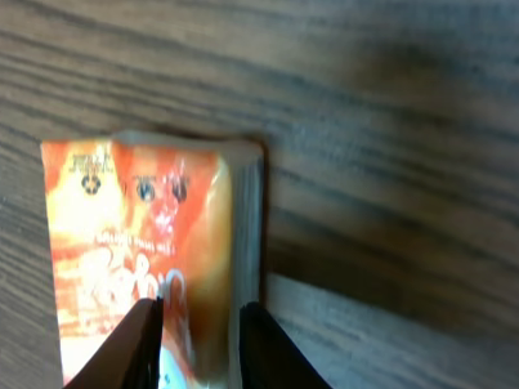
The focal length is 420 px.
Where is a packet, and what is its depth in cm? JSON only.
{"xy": [153, 195], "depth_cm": 9.8}
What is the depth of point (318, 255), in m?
0.104
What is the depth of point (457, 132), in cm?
8.8
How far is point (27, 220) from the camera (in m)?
0.142
